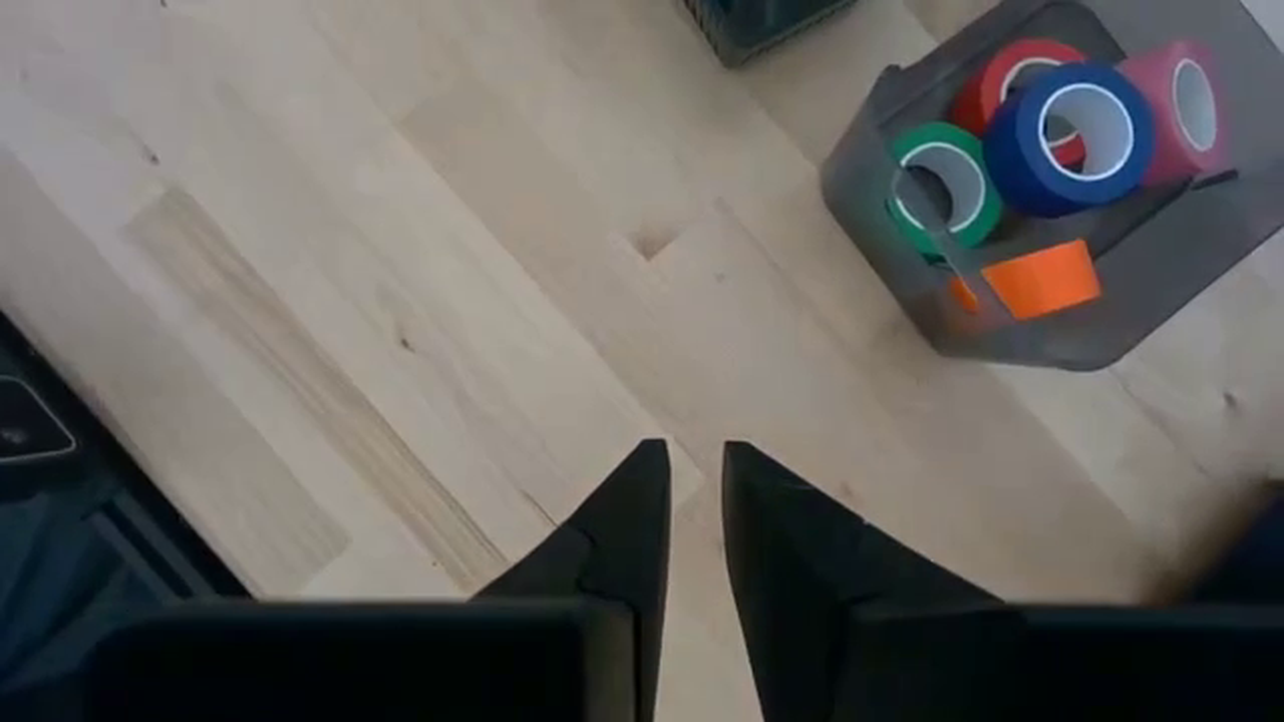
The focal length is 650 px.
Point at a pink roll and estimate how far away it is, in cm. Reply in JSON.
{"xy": [1170, 73], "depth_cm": 28.9}
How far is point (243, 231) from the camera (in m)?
0.302
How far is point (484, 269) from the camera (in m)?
0.308
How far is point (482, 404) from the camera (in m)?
0.303
